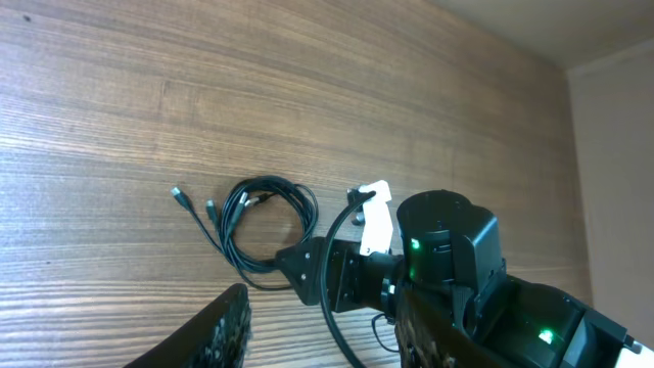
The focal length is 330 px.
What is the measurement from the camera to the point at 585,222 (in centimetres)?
81.9

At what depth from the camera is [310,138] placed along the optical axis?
0.462 m

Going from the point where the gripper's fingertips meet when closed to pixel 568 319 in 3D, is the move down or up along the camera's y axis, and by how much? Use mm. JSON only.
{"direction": "down", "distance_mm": 59}

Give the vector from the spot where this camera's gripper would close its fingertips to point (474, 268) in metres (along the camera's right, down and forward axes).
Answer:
(0.103, 0.024, 0.135)

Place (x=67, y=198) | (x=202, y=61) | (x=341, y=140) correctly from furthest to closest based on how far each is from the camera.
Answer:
(x=341, y=140) > (x=202, y=61) > (x=67, y=198)

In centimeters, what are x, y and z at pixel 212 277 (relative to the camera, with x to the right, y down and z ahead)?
(-13.0, 10.4, 37.1)

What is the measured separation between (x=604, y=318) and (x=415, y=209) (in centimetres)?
14.9

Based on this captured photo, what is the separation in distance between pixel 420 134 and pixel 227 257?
37.7 centimetres

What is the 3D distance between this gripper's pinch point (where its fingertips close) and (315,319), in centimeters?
36.0

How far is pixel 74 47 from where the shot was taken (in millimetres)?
337

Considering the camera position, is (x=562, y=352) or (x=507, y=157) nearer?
(x=562, y=352)

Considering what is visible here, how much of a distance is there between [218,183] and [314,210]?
0.128 metres

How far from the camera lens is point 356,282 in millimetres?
323

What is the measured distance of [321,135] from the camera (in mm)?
471

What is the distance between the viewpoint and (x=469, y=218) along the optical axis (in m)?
0.238

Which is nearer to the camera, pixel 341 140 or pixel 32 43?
pixel 32 43

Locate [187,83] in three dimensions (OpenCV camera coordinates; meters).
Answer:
(-0.165, -0.120, 0.389)

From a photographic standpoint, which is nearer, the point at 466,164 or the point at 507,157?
the point at 466,164

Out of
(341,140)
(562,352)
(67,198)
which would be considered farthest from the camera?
(341,140)

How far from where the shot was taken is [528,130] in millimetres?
751

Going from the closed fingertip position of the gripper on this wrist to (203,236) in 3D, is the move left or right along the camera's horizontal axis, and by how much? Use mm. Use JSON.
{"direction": "left", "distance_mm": 139}

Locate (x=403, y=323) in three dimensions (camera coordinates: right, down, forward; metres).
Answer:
(0.020, 0.037, 0.089)

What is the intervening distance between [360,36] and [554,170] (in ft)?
1.915

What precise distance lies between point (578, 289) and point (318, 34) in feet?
2.637

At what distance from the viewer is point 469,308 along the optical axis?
241 mm

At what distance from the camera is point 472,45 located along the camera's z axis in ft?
2.259

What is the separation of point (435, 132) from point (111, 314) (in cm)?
53.5
